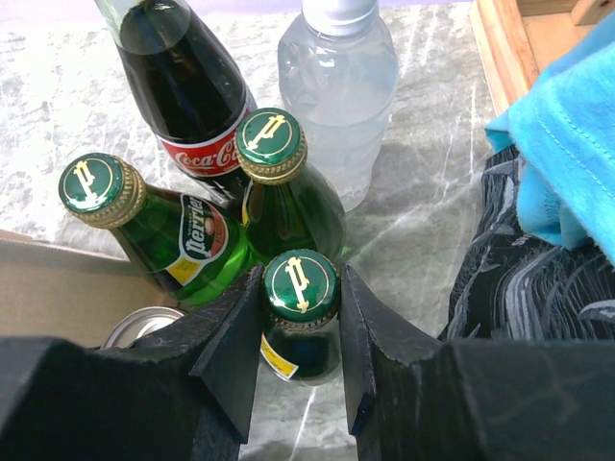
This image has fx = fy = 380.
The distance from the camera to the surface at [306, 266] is 12.8 cm.
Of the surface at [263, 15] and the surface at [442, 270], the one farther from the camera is the surface at [263, 15].
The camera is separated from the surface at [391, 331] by 8.3 cm.
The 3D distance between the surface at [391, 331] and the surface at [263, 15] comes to 40.2 cm.
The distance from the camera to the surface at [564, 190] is 11.2 cm.
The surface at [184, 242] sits 19.2 cm from the camera.
